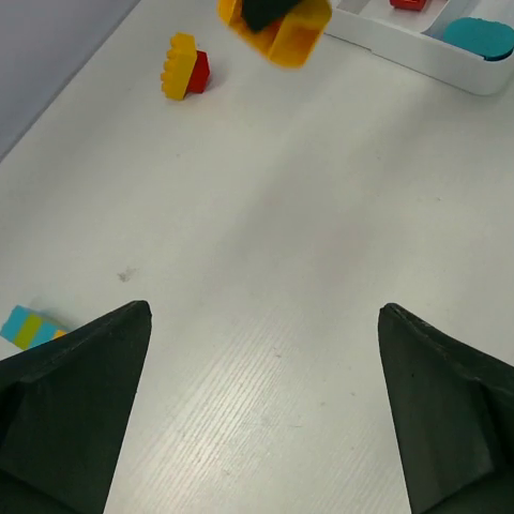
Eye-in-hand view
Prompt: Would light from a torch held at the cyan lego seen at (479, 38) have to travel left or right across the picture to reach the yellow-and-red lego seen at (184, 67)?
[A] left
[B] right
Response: [A]

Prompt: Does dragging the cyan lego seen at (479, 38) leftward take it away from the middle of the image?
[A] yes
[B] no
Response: [B]

